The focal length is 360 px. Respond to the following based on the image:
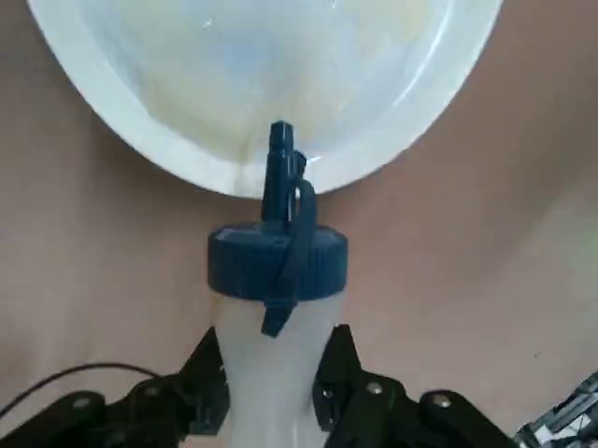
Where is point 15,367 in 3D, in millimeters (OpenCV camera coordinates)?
(-174, 85, 218)

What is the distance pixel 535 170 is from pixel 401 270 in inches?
4.95

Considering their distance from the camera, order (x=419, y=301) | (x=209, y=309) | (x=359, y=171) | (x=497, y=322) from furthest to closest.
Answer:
1. (x=497, y=322)
2. (x=419, y=301)
3. (x=209, y=309)
4. (x=359, y=171)

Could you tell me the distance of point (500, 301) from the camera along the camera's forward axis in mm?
375

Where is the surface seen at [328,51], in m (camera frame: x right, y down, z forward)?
(0.012, -0.081, 0.166)

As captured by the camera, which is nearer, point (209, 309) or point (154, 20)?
point (154, 20)

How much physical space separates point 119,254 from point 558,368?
0.673 meters

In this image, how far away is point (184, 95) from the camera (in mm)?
156

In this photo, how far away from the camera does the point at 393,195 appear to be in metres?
0.237

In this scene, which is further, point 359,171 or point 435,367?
point 435,367

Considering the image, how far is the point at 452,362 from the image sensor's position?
42.6 cm

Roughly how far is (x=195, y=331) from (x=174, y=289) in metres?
0.045

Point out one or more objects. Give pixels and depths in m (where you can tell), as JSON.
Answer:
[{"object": "transparent sauce bottle", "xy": [270, 358]}, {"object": "white IKEA plate", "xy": [261, 76], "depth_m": 0.163}, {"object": "blue cap", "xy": [277, 261]}]

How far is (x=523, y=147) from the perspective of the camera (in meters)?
0.251

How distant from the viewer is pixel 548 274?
37.7 centimetres

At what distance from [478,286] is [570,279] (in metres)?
0.146

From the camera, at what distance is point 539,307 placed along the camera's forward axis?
0.417m

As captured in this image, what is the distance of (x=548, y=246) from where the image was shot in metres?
0.343
